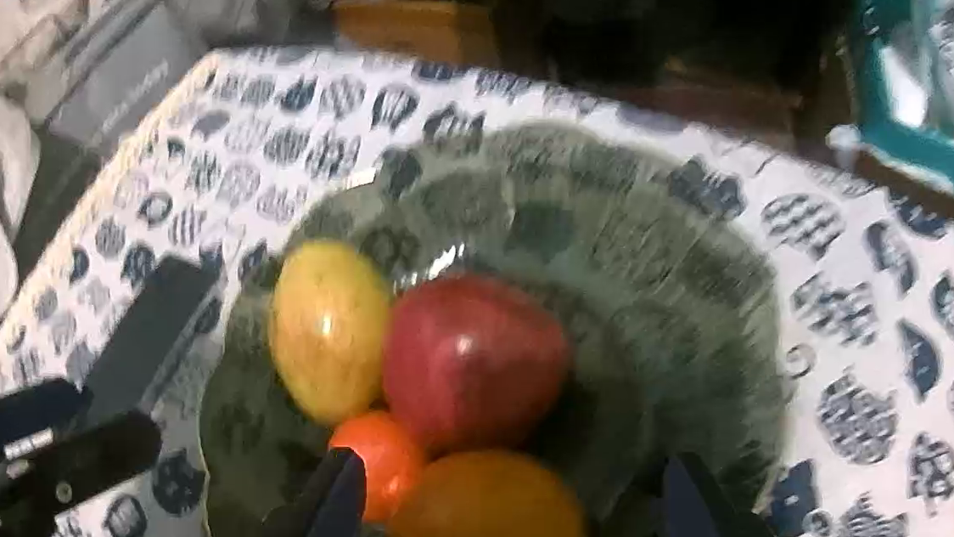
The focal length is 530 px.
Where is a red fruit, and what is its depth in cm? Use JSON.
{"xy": [474, 358], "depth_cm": 17.1}
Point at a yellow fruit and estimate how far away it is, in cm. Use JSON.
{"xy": [328, 308], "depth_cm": 20.2}
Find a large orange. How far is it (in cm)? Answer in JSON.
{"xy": [489, 534], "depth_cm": 14.8}
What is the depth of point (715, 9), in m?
0.47
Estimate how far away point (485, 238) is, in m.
0.28
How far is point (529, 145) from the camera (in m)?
0.28
